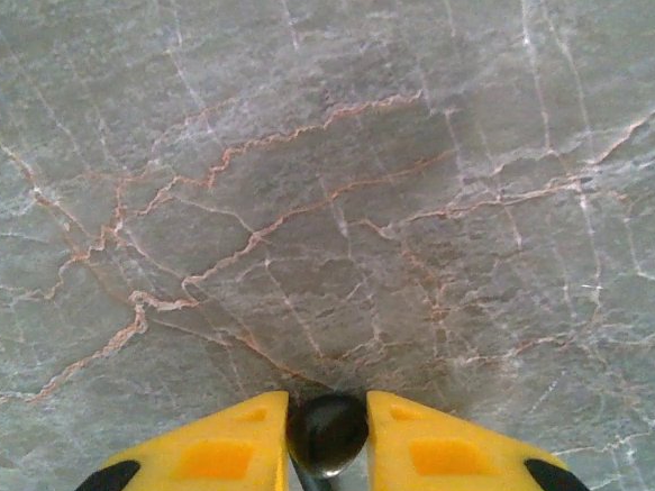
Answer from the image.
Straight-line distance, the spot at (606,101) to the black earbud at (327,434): 7.7 cm.
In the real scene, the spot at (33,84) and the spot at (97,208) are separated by 2.5 cm, point to point.
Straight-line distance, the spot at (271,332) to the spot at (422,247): 3.5 cm.
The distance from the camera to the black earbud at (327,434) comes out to 8.6 cm.
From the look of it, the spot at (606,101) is 7.1 cm from the camera.
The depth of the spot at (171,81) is 7.8 cm.
